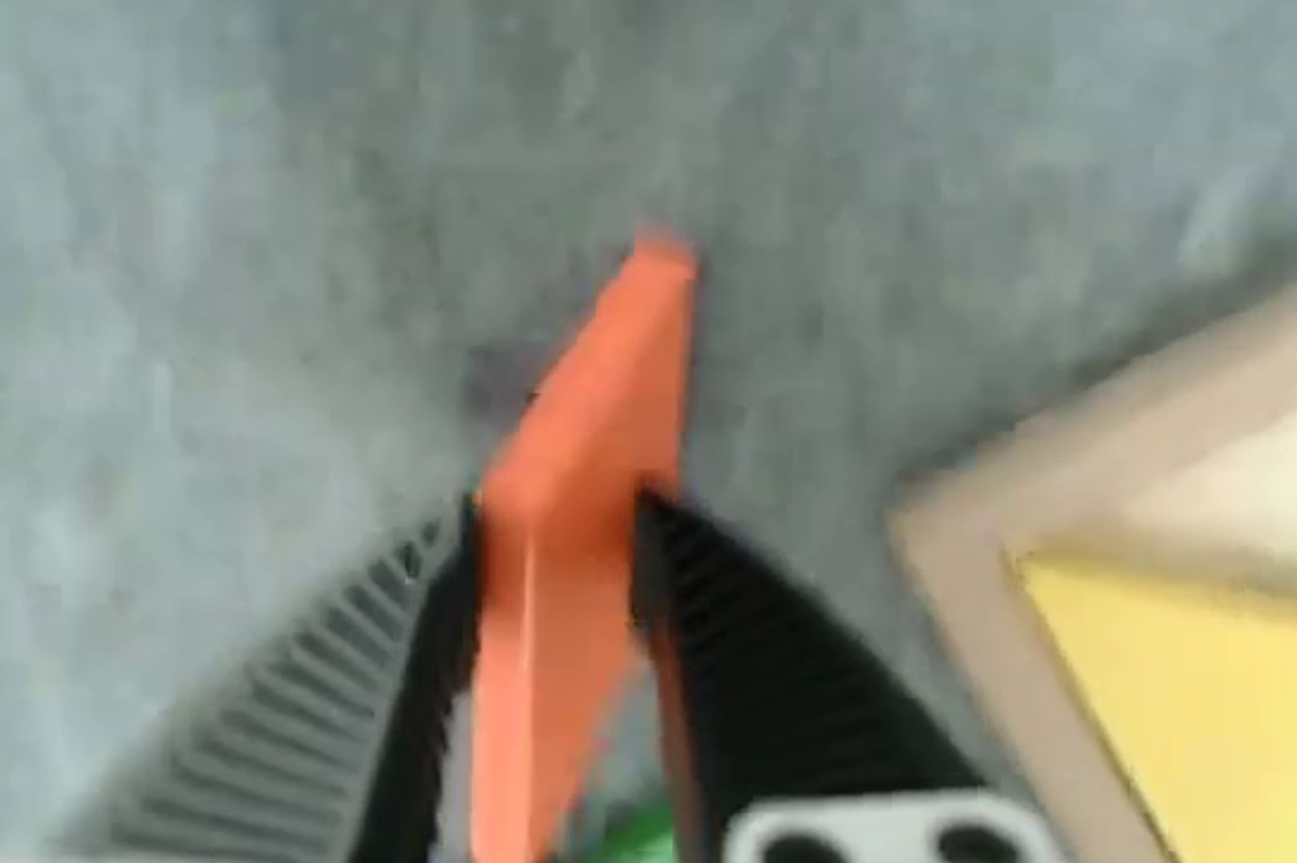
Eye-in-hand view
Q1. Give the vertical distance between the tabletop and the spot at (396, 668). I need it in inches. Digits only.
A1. 1.4

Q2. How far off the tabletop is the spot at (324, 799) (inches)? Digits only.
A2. 2.0

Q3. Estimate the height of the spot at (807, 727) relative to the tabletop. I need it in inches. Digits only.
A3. 1.7

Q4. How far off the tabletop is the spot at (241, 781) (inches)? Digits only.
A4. 2.0

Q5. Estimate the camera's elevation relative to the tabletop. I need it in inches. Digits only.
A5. 4.5

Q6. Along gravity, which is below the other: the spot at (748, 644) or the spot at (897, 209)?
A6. spot at (897, 209)

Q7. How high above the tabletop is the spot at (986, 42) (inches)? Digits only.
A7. 0.0

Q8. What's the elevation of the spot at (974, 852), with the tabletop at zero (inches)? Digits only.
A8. 2.2

